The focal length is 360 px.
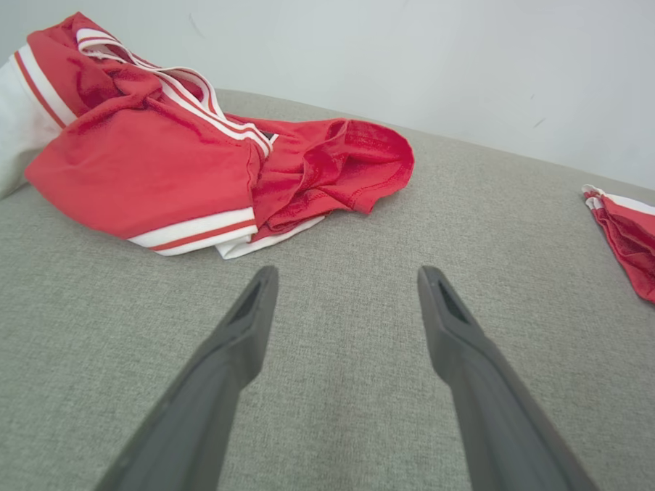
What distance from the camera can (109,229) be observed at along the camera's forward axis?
194 millimetres

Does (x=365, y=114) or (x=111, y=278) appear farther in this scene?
(x=365, y=114)

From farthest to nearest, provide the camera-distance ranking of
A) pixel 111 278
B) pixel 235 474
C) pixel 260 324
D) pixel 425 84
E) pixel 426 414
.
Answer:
pixel 425 84 > pixel 111 278 > pixel 426 414 > pixel 235 474 > pixel 260 324

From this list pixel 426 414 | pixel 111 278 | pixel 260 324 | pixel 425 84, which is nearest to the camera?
pixel 260 324

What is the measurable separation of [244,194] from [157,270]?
6.4cm

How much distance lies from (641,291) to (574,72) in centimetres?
42.1

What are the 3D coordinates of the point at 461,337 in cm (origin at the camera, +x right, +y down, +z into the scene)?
(2.9, 2.0, 7.5)

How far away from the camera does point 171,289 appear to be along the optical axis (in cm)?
19.2

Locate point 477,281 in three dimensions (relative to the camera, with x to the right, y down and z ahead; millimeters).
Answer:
(93, 23, 218)

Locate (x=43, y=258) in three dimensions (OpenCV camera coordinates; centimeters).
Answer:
(-15.8, 0.7, 20.0)

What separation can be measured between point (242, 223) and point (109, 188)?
0.081m

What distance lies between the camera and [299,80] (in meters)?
0.558

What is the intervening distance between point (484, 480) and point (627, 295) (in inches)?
9.59

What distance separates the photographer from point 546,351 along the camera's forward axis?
0.627 feet

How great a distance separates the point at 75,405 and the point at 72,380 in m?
0.011

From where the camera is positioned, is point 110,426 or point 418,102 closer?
point 110,426

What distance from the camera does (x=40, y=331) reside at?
0.558ft

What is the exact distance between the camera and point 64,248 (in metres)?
0.206

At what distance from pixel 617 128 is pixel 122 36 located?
799 mm

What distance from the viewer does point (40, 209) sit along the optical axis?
0.232m

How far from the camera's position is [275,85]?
0.569m

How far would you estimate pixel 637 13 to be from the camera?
1.441ft

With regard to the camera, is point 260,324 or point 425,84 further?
point 425,84
